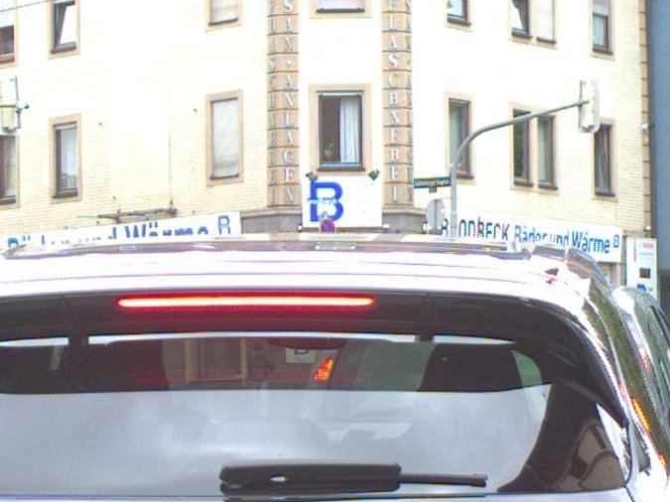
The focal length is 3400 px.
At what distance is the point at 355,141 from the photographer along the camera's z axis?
74481 mm

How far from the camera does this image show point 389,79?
69.2m

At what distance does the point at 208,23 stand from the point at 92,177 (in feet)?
18.1

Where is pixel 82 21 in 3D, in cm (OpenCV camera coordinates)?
(-560, -505, 7572)

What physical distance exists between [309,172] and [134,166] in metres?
6.32

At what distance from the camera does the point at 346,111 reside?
69.1m

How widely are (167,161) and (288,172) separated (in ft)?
14.4

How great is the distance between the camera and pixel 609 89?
2992 inches

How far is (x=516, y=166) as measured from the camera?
7210cm

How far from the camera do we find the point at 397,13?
227ft

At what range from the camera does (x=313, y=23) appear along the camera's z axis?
227 feet

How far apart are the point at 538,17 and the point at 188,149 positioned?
806 cm

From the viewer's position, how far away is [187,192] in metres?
72.4

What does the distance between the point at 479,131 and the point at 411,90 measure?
269 cm

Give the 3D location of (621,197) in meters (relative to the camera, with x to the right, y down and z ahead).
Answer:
(6.41, -1.18, 76.25)

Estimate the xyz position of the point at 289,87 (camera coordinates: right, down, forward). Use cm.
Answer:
(-93, -332, 6956)

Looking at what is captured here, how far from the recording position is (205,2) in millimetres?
71931
